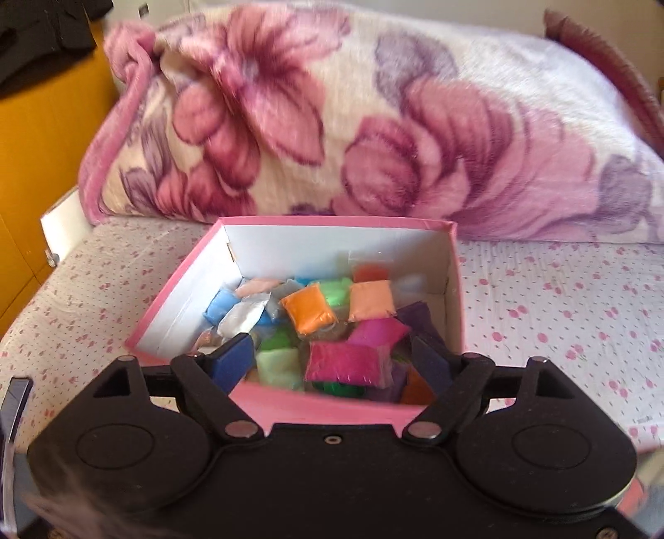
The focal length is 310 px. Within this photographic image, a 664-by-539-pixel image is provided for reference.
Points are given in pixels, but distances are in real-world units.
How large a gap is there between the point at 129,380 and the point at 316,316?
0.730 feet

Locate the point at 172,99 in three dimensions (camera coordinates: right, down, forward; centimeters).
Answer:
(-32.8, -34.4, 49.5)

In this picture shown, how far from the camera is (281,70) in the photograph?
0.388 meters

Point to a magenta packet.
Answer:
(345,363)

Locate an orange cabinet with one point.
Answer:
[46,174]

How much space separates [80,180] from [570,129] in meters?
1.066

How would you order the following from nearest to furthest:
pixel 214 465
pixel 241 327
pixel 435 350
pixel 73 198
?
pixel 214 465
pixel 435 350
pixel 241 327
pixel 73 198

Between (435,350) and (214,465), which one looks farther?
(435,350)

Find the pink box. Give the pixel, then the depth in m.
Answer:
(340, 409), 0.174 m

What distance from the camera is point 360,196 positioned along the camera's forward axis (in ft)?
1.336

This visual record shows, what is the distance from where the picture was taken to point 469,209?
1.233ft

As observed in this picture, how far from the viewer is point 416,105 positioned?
0.343 m

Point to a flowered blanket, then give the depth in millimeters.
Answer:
(374, 125), 358 millimeters

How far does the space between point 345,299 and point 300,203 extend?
196 mm

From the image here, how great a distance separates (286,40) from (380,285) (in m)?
0.399

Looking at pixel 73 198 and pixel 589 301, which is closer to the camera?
pixel 589 301

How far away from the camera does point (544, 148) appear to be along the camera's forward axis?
0.996 ft

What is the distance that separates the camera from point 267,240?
1.195ft

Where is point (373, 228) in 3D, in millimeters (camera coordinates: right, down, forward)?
(42, -42, 320)

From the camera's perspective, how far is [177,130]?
473 mm

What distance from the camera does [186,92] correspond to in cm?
45.2
